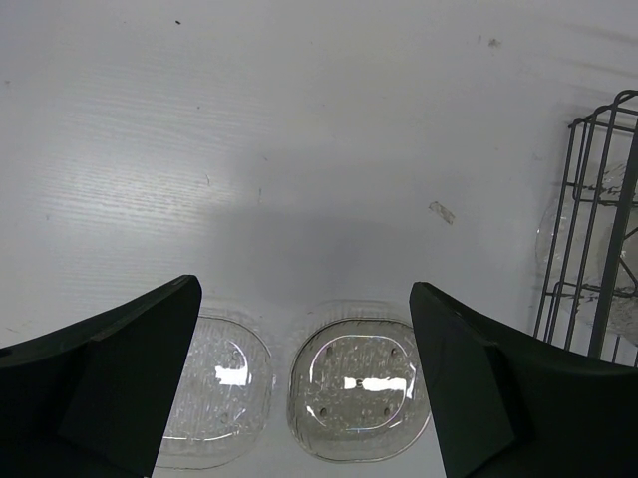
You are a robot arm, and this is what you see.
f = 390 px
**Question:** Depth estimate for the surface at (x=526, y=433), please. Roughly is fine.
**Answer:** approx. 3 in

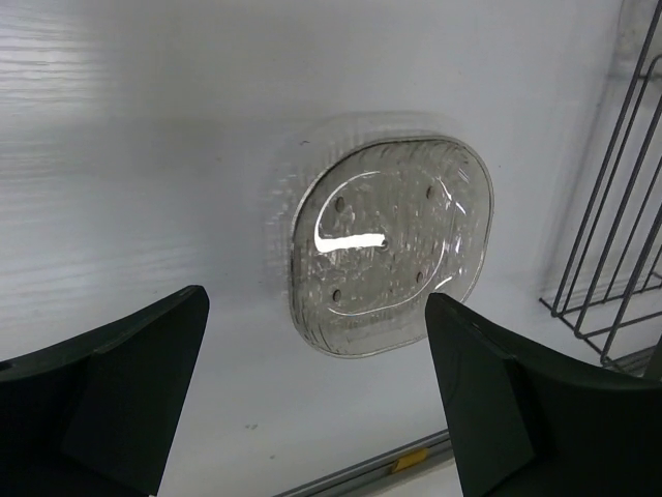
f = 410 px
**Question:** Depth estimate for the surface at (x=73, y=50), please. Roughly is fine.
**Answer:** approx. 6 in

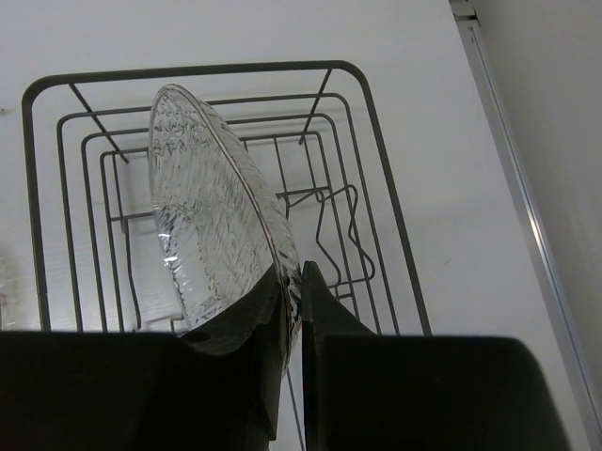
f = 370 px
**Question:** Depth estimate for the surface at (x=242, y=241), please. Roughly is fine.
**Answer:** approx. 7 in

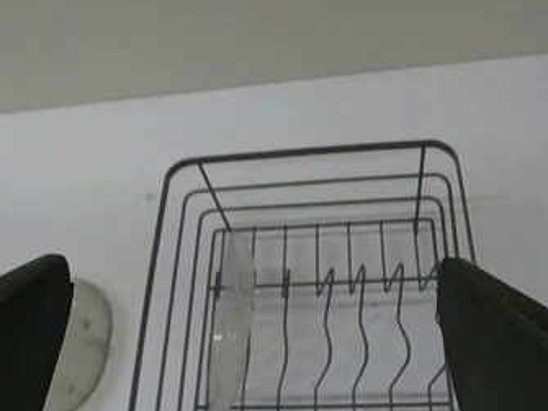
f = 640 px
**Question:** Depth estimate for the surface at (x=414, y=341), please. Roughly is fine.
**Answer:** approx. 22 in

